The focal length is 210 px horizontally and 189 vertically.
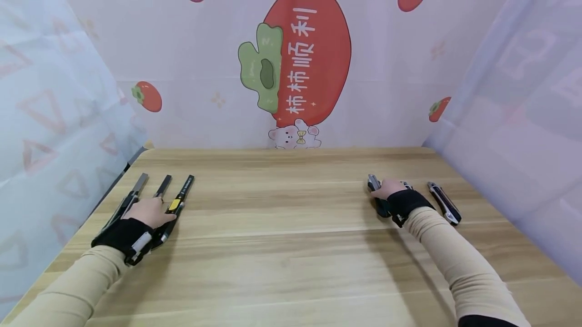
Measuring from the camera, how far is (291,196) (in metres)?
0.571

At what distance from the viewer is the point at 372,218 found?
521 mm

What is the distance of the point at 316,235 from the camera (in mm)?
469

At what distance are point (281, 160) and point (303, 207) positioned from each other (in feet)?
0.697

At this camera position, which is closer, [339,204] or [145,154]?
[339,204]

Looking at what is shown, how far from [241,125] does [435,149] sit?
0.665 metres

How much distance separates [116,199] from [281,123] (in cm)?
48.3

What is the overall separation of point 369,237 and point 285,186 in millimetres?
256

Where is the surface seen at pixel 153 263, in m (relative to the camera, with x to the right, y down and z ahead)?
(-0.270, 0.212, 0.405)

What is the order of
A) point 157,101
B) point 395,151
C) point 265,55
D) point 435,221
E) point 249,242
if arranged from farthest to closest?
point 395,151 → point 157,101 → point 265,55 → point 249,242 → point 435,221

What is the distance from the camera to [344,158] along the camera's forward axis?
2.289 ft

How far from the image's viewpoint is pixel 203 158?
2.200 ft

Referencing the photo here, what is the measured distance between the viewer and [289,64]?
565mm

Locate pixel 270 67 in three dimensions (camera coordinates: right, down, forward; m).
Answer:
(-0.065, -0.270, 0.540)

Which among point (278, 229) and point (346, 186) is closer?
point (278, 229)

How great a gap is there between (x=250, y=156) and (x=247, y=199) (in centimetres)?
19.6

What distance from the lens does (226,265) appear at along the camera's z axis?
40.2cm

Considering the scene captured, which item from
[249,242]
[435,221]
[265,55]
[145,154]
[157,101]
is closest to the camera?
[435,221]

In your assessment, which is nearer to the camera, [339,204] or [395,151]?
[339,204]

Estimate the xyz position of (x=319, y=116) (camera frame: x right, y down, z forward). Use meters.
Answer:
(0.071, -0.162, 0.669)

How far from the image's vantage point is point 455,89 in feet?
2.077

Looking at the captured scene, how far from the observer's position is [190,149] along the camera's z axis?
0.698 m

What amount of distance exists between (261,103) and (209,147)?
0.241m
